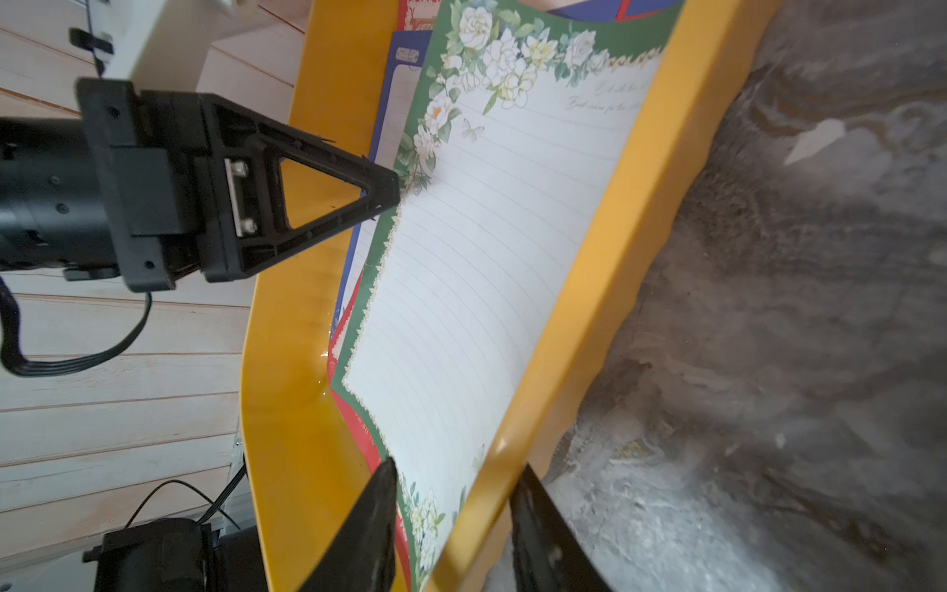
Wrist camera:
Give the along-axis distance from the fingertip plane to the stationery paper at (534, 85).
0.109 m
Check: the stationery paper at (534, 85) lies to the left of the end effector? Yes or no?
no
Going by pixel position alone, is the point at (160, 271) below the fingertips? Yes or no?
no
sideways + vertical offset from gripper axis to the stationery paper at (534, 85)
0.034 m right and 0.099 m up
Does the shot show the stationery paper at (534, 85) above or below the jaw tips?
above
